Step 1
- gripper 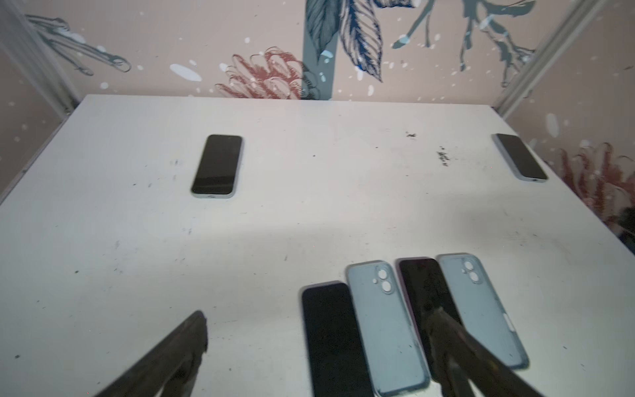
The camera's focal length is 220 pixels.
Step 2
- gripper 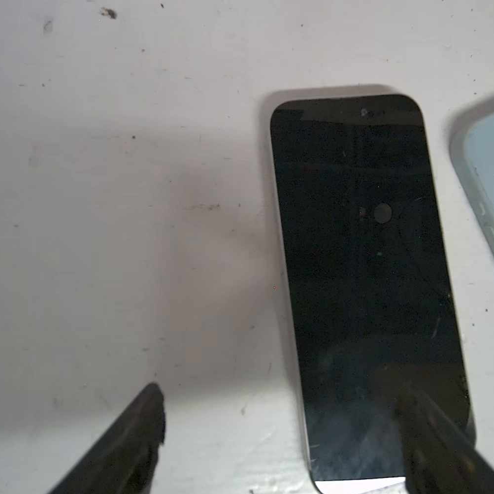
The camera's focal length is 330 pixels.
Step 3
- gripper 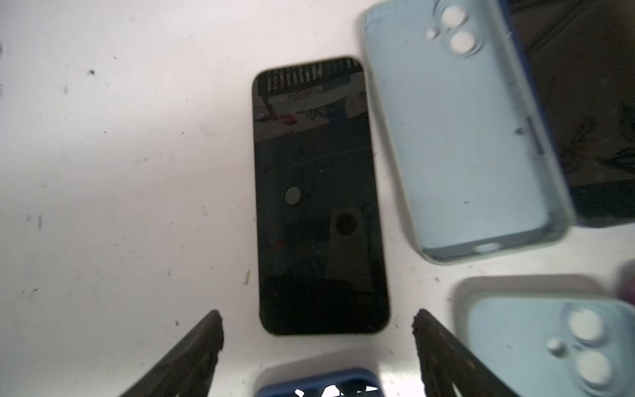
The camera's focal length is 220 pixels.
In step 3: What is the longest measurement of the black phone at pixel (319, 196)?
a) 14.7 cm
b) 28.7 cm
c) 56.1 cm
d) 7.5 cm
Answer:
a)
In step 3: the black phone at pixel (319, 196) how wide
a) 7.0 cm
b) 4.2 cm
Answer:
a)
